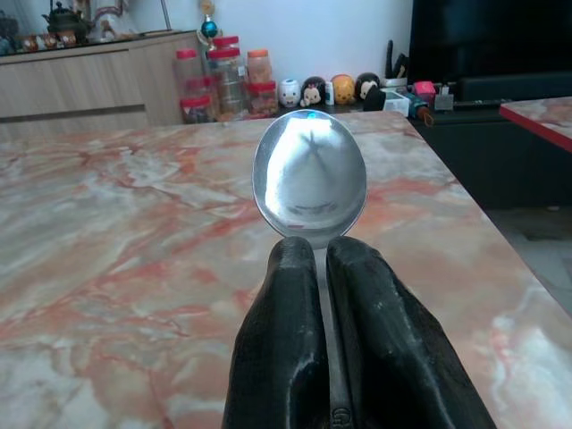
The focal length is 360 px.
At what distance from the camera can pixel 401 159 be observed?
19.83 inches

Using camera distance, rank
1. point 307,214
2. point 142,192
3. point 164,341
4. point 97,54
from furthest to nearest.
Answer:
point 97,54 → point 142,192 → point 164,341 → point 307,214

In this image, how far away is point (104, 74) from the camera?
100.9 cm

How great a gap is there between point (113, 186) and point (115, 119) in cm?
66.0

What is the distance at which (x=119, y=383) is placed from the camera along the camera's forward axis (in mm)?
227

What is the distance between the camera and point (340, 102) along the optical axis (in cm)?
141.0

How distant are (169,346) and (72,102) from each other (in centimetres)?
105.4

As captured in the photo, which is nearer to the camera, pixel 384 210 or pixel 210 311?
pixel 210 311

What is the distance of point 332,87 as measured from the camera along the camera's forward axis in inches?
55.48

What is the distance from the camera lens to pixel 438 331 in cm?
6.5

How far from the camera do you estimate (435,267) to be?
29.5 centimetres

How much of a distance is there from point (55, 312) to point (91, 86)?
93.0cm

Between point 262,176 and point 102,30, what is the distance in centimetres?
135.8

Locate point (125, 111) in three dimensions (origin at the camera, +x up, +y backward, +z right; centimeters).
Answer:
(29.1, -105.9, -46.7)

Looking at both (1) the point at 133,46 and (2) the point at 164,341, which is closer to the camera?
(2) the point at 164,341

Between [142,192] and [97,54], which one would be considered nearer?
[142,192]

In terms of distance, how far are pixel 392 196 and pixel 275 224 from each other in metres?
0.311

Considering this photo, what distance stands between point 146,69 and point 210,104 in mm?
268

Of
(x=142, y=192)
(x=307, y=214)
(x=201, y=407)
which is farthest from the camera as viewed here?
(x=142, y=192)

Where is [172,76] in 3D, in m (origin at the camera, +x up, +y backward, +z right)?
(0.445, -1.201, -0.373)

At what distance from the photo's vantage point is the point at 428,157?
1.645ft

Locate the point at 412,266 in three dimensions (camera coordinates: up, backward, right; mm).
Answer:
(-46, -299, 104)

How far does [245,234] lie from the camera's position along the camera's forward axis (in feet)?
1.204
